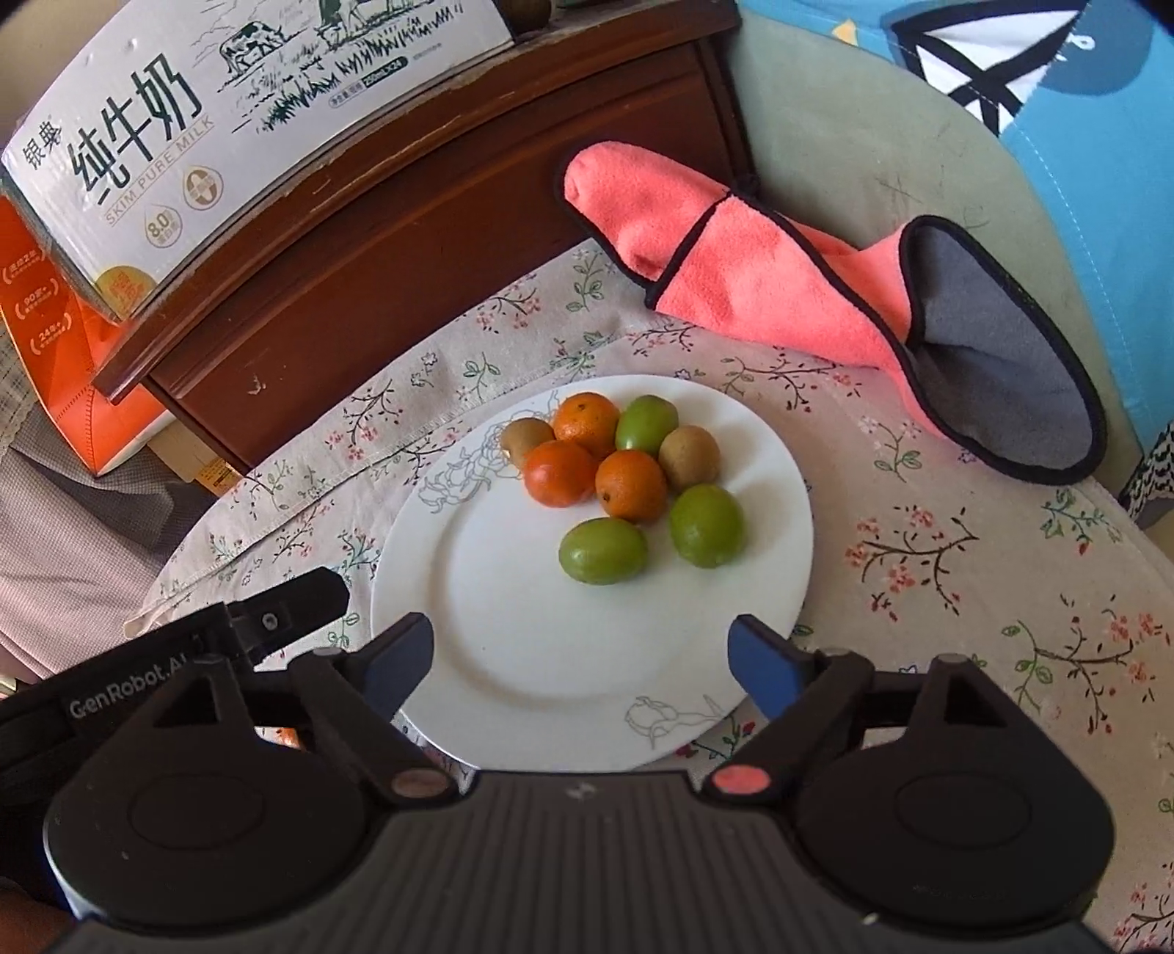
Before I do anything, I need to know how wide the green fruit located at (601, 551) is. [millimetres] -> I'd put it at 36 millimetres.
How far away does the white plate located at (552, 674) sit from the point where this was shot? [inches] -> 8.3 inches from the camera.
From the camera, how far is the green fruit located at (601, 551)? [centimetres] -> Looks like 21.3 centimetres.
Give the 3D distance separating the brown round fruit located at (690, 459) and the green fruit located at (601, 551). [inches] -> My estimate is 2.1 inches.
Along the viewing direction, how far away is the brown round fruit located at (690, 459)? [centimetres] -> Close to 22.3 centimetres.
